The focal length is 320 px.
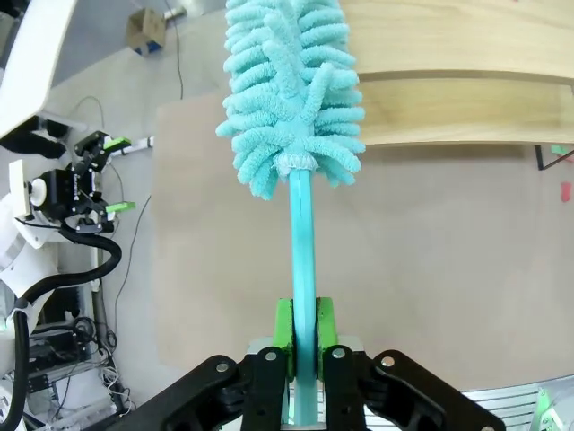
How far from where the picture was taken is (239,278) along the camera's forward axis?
1.997 ft

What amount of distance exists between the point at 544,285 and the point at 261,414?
1.936 feet

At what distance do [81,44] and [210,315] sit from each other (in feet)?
8.71

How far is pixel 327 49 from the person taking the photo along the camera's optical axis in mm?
125

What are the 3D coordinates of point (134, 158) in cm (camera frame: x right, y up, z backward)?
(-93.5, 40.1, -184.3)

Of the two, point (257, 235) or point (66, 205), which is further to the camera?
point (257, 235)

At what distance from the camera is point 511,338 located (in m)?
0.45

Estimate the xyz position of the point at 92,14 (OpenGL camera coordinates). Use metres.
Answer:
(-1.471, 1.591, -1.789)

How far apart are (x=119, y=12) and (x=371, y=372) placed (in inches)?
102.99

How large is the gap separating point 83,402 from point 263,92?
7.593 feet

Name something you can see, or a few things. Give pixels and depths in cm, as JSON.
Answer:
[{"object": "duster handle", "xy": [303, 260], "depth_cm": 12.6}]

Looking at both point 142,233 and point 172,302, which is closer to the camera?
point 172,302

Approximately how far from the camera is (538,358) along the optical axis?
0.42 m

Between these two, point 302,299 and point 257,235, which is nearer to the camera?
point 302,299

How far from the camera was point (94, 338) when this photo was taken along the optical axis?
171.5 centimetres

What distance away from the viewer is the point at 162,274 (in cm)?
66.6

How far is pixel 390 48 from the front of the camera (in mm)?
207

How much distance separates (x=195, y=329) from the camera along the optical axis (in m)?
0.64
